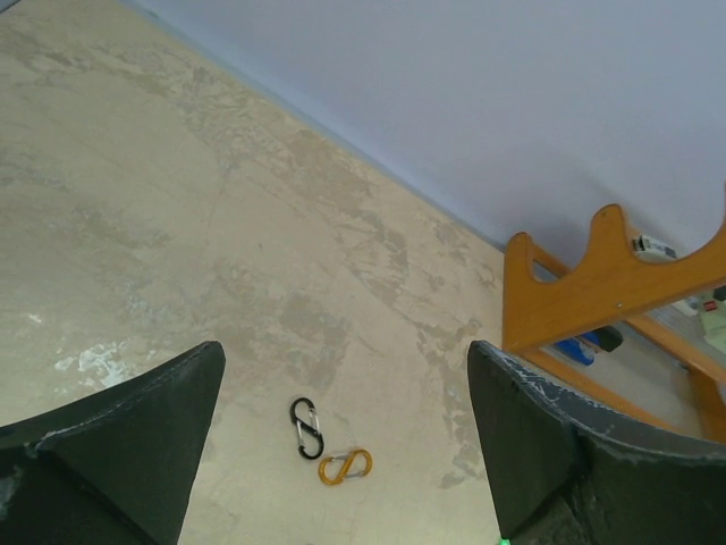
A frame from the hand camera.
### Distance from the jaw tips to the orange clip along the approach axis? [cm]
6.5 centimetres

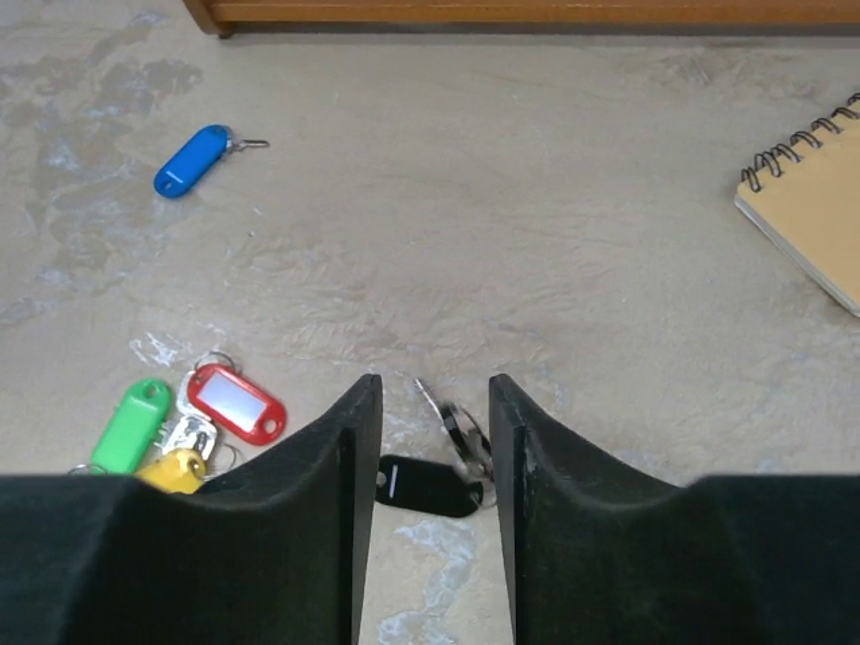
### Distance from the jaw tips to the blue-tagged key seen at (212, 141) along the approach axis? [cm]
16.8 centimetres

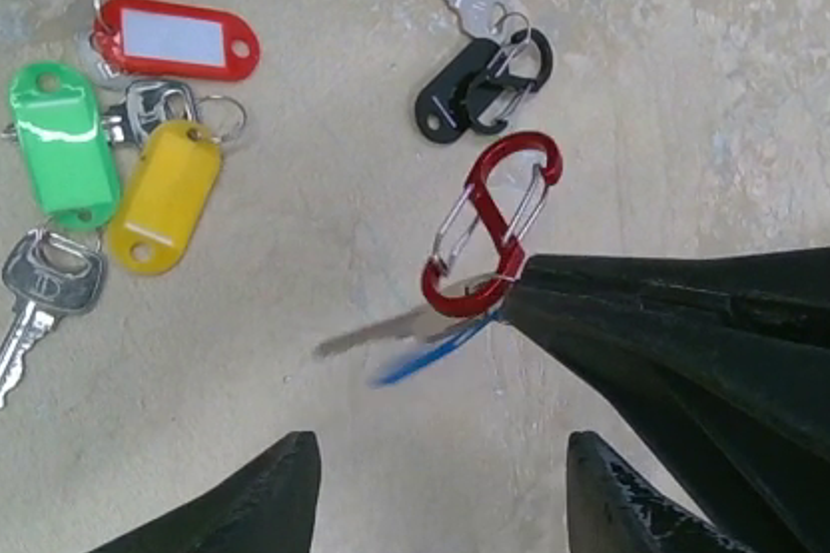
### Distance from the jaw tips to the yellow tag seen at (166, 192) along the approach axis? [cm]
10.4 centimetres

